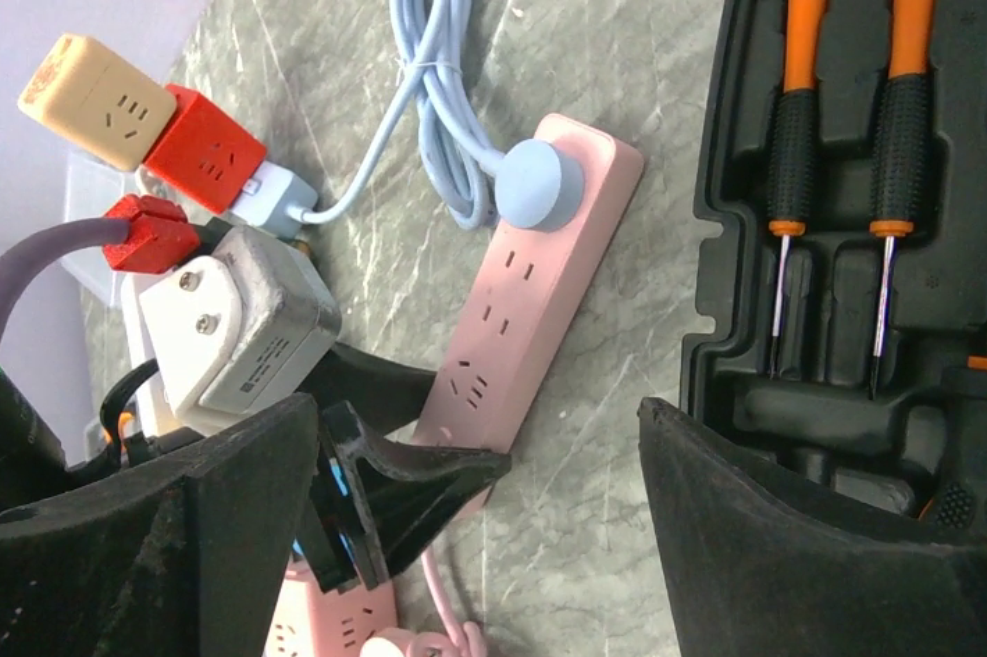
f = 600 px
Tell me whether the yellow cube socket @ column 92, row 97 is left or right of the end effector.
left
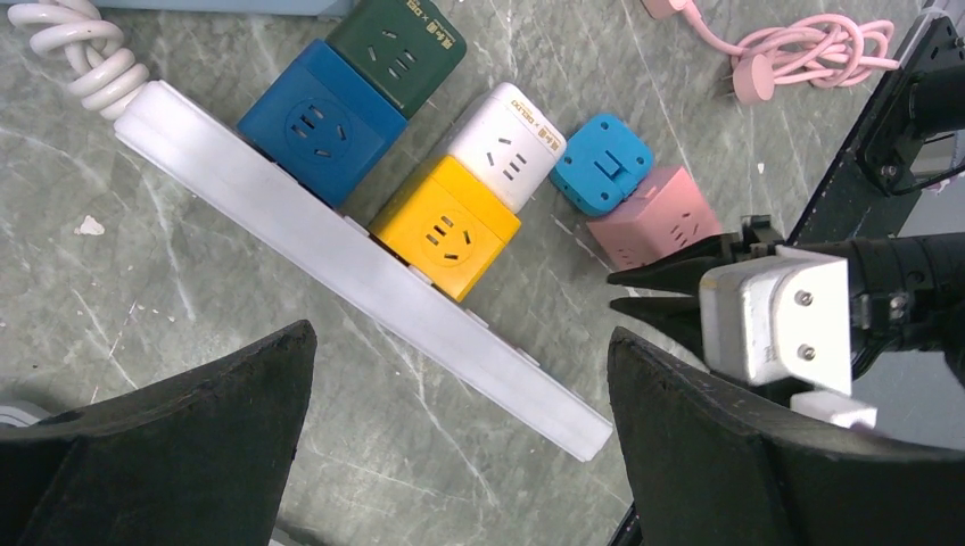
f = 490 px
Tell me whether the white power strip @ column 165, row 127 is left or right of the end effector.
left
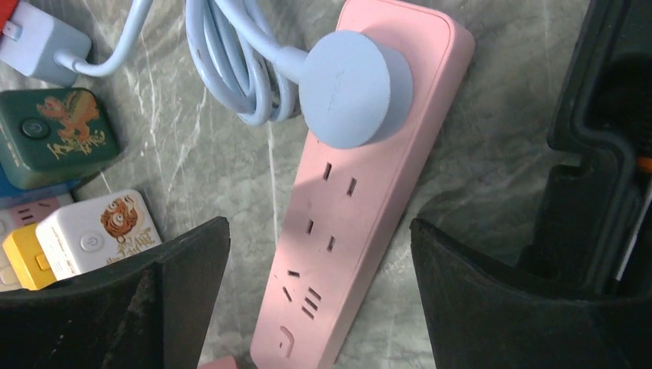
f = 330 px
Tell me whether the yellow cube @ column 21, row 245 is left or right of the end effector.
left
